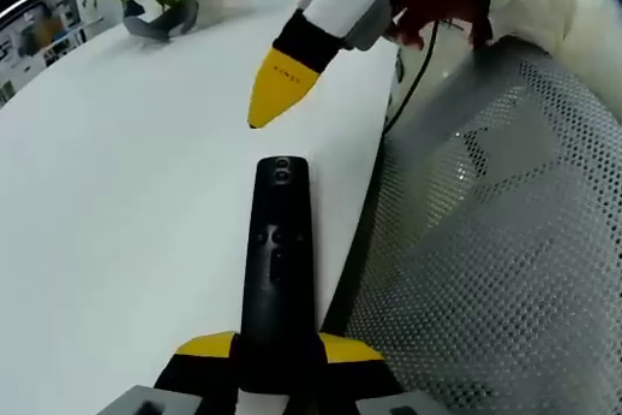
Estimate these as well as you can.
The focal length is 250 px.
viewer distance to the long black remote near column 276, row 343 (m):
0.103
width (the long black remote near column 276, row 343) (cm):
3.5
